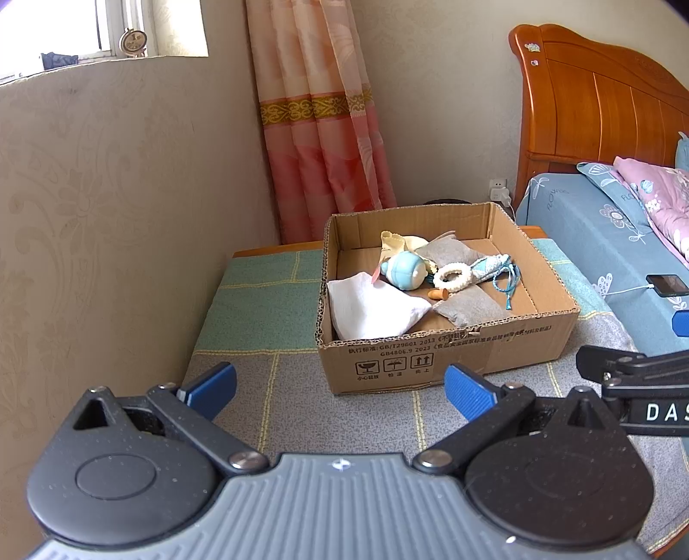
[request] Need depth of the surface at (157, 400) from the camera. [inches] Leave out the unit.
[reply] 3.2
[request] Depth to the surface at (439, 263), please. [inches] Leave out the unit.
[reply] 15.8
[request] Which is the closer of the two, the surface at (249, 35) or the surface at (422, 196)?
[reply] surface at (249, 35)
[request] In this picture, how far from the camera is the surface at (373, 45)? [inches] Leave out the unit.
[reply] 36.2
